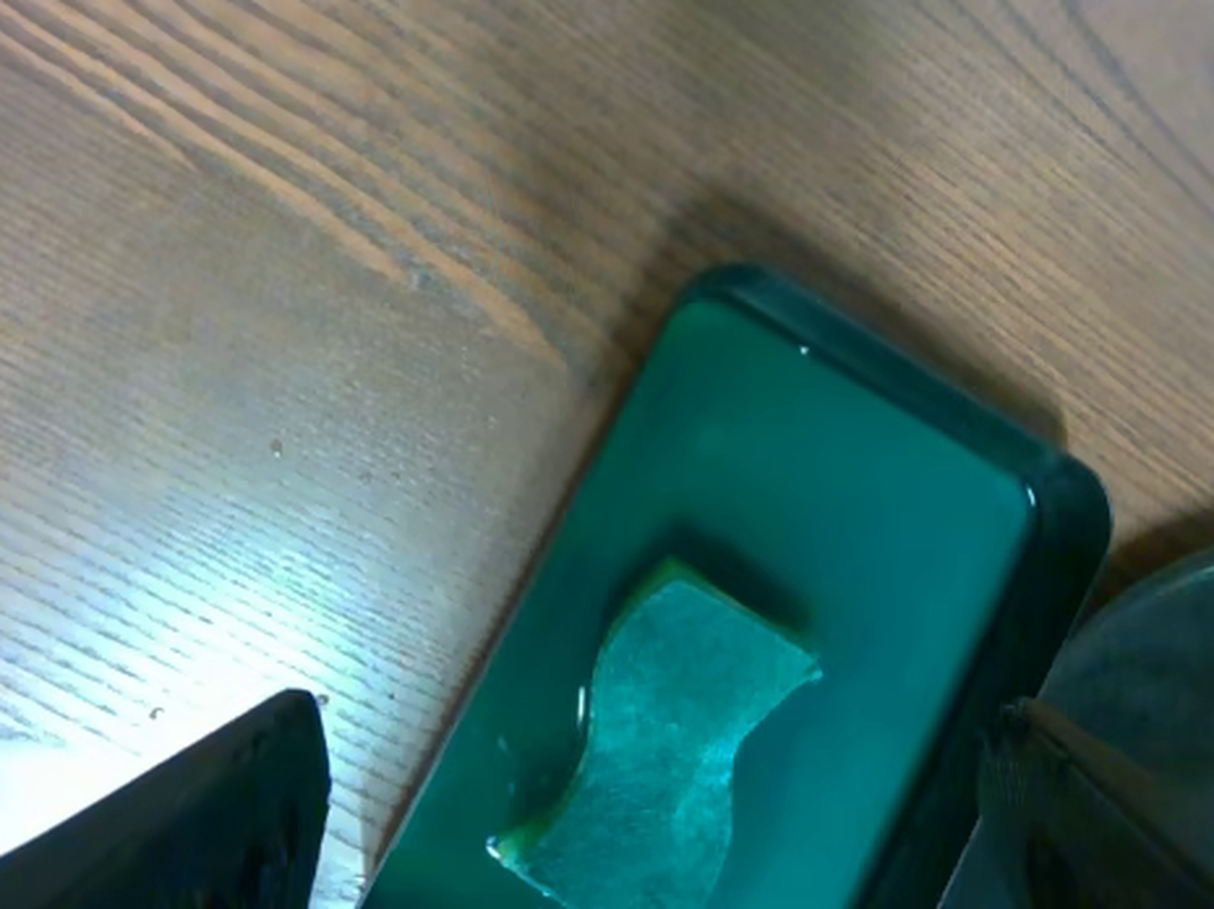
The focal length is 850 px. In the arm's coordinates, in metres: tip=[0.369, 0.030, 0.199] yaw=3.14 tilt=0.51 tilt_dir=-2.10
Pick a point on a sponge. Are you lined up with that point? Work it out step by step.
Sponge: pixel (664, 737)
Spot straight below the gripper: (494, 521)
Gap right in the image: about 0.054 m
Gap up in the image: about -0.071 m
Image right, in the arm's axes = (cos(yaw), sin(yaw)) = (cos(3.14), sin(3.14)) = (-1.000, 0.002)
Image up, in the arm's axes = (-sin(yaw), cos(yaw)) = (-0.002, -1.000)
Move = gap right * image right + gap up * image up = 0.054 * (-1.000, 0.002) + (-0.071) * (-0.002, -1.000) = (-0.054, 0.071) m
New position = tip + move = (0.369, 0.030) + (-0.054, 0.071) = (0.315, 0.101) m
Length of the move = sqrt((-0.054)^2 + 0.071^2) = 0.089 m
Lined up (within 0.02 m)? 0.089 >= 0.02, so no
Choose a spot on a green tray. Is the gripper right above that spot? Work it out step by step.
Green tray: pixel (860, 494)
Spot straight below the gripper: (494, 521)
Gap right in the image: about 0.139 m
Gap up in the image: about 0.007 m
Image right, in the arm's axes = (cos(yaw), sin(yaw)) = (cos(3.14), sin(3.14)) = (-1.000, 0.002)
Image up, in the arm's axes = (-sin(yaw), cos(yaw)) = (-0.002, -1.000)
Move = gap right * image right + gap up * image up = 0.139 * (-1.000, 0.002) + 0.007 * (-0.002, -1.000) = (-0.139, -0.007) m
New position = tip + move = (0.369, 0.030) + (-0.139, -0.007) = (0.230, 0.023) m
Length of the move = sqrt((-0.139)^2 + (-0.007)^2) = 0.139 m
Lined up (within 0.02 m)? 0.139 >= 0.02, so no
